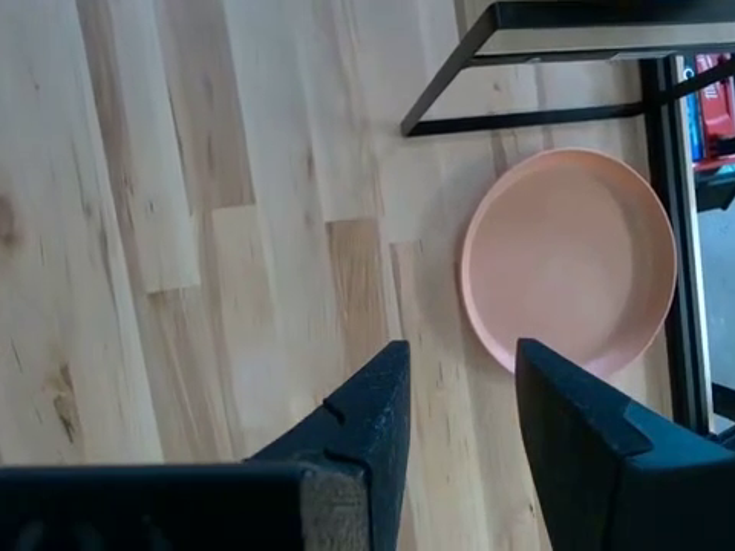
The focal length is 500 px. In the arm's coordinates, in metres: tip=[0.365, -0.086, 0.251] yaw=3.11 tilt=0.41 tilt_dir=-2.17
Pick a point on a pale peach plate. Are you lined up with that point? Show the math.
Pale peach plate: pixel (568, 251)
Going straight down, the gripper lands at: (352, 298)
Offset right in the picture ≈ 0.176 m
Offset up in the picture ≈ 0.036 m
Picture right, in the arm's axes = (cos(yaw), sin(yaw)) = (cos(3.11), sin(3.11)) = (-1.000, 0.032)
Picture up, in the arm's axes = (-sin(yaw), cos(yaw)) = (-0.032, -1.000)
Move = offset right × picture right + offset up × picture up = 0.176 × (-1.000, 0.032) + 0.036 × (-0.032, -1.000) = (-0.177, -0.030) m
New position = tip + move = (0.365, -0.086) + (-0.177, -0.030) = (0.188, -0.116) m
Length of the move = √((-0.177)² + (-0.030)²) = 0.180 m
Lined up (within 0.02 m)? 0.180 ≥ 0.02, so no
